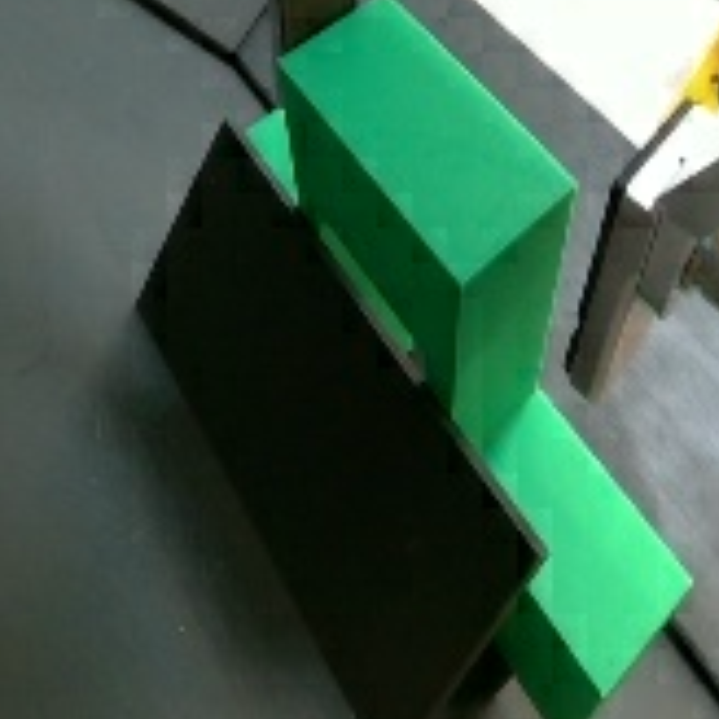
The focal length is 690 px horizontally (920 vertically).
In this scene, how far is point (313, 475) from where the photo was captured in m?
0.160

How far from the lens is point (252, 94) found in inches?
19.75

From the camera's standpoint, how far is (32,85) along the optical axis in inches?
9.99

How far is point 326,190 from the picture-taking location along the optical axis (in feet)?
0.497

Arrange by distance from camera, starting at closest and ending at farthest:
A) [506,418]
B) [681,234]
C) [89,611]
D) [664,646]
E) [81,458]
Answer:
[681,234] < [89,611] < [81,458] < [506,418] < [664,646]

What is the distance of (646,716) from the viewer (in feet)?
0.817

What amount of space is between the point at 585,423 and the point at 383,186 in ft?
0.903

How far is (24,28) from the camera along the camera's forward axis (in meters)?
0.285

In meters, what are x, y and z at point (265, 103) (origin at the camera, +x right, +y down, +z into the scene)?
(-0.068, -0.141, 0.503)

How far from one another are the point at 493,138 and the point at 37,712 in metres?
0.108

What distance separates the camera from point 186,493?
0.161 metres

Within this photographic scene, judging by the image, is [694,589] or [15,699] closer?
[15,699]

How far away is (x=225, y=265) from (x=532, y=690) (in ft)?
0.367

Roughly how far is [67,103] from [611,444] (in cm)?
29.0

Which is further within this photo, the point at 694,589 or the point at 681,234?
the point at 694,589

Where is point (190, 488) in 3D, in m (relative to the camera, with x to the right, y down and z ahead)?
(-0.039, 0.023, 0.163)

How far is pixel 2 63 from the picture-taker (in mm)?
248

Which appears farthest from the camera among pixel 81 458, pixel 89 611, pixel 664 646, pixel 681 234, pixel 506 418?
pixel 664 646

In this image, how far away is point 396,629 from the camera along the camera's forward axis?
14.5 cm

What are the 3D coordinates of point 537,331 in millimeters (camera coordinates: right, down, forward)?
(40, -5, 152)

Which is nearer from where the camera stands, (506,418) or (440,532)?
(440,532)

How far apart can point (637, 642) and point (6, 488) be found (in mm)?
128

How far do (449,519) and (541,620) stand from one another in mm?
32
